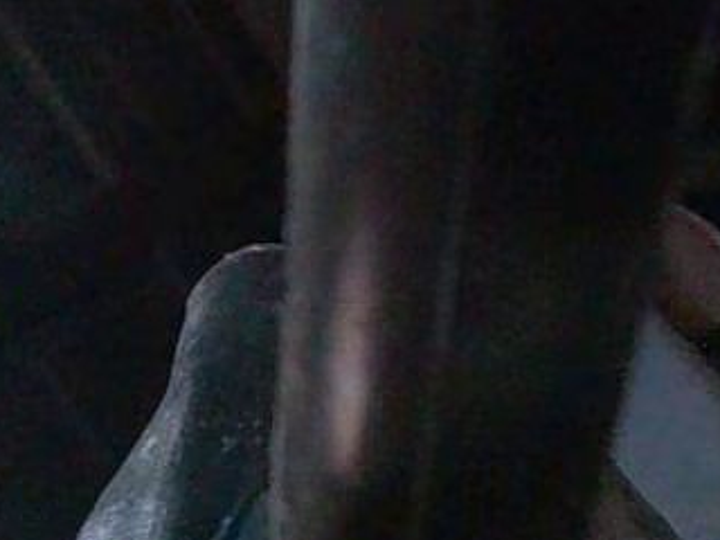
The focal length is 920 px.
In the real scene, the point at column 433, row 527 and the dark broom handle at column 498, row 264 are separated by 0.017 m, point to point.
The point at column 408, row 75 lies at roughly 0.049 m from the camera.
Taking depth into account, the point at column 408, row 75 and the point at column 109, row 514 are 0.039 m apart.
Measured point to point, the point at column 455, row 205 and the point at column 577, row 201 are 0.007 m apart.
The dark broom handle at column 498, row 264 lies at roughly 0.051 m from the camera.
The depth of the point at column 624, row 201 is 0.051 m.
From where the picture was taken, the point at column 433, row 527 is about 0.055 m away.
The point at column 455, row 205 appears at a camera distance of 0.050 m.
